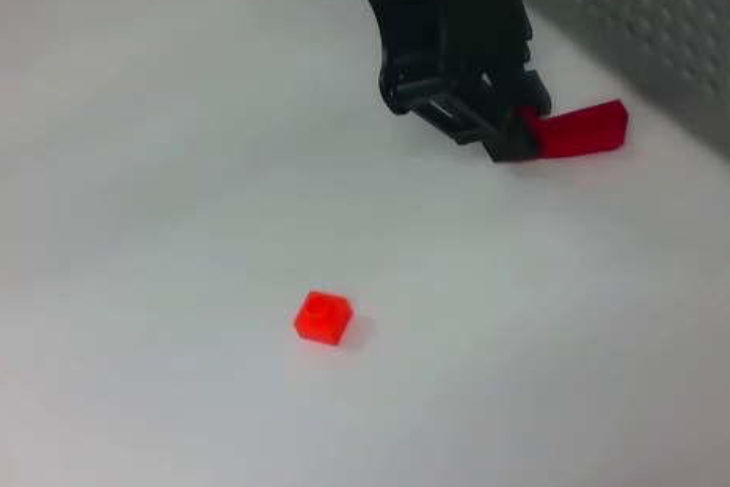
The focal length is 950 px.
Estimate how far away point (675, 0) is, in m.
0.308
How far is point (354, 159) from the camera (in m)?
0.401
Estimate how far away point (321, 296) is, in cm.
34.9
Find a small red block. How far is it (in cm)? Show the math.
Position in the image: (325, 313)
Edges: (313, 339), (334, 296)
Apparent size = √((334 − 313)² + (339 − 296)²) = 48 px
Actual size ≈ 1.8 cm
Distance = focal length × actual size ÷ apparent size = 950 × 1.8 ÷ 48 = 35.6 cm
